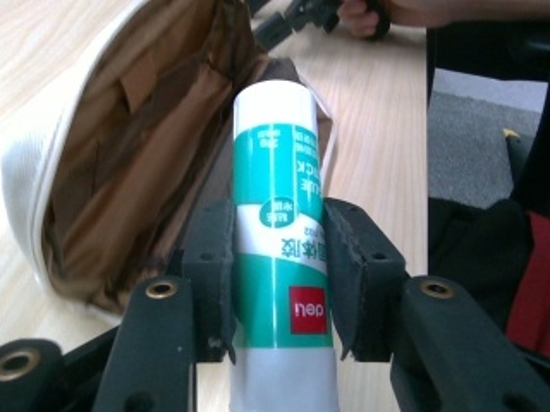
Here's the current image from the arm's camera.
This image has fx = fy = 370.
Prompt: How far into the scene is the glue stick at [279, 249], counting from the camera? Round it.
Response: 9 centimetres

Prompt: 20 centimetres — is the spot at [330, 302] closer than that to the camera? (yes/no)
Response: yes

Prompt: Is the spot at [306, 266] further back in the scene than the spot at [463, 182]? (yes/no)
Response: no

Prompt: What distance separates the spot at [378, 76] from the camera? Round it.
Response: 35 centimetres

